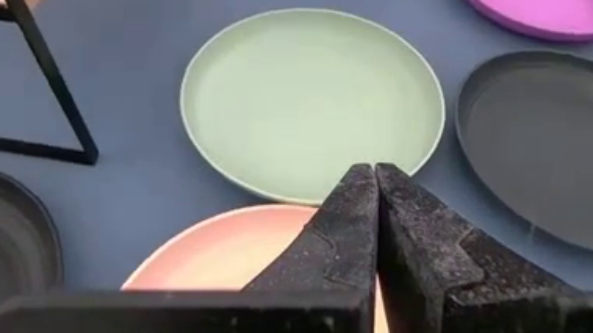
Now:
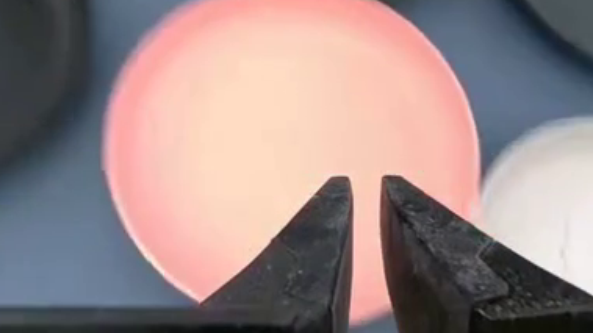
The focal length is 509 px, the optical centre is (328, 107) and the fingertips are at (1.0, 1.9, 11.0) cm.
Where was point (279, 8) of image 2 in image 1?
[258, 228]
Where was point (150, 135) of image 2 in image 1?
out of view
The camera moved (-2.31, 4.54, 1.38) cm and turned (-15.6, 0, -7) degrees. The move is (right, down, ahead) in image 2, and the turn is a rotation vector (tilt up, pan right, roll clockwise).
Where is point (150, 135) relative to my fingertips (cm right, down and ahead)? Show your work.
Same point in image 1: out of view, so can't triangulate
Estimated depth ≈ 26.1 cm
Right of the camera = (x - centre x) * depth / focal length = (150 - 328) * 26.1 / 509 = -9.1 cm
Down from the camera = (y - centre y) * depth / focal length = (135 - 107) * 26.1 / 509 = 1.4 cm
From the fingertips = (right, down, depth) - fingertips = (-9.1, 1.4, 26.1) - (1.0, 1.9, 11.0) = (-10.1, -0.5, 15.1) cm
Between the fingers? no
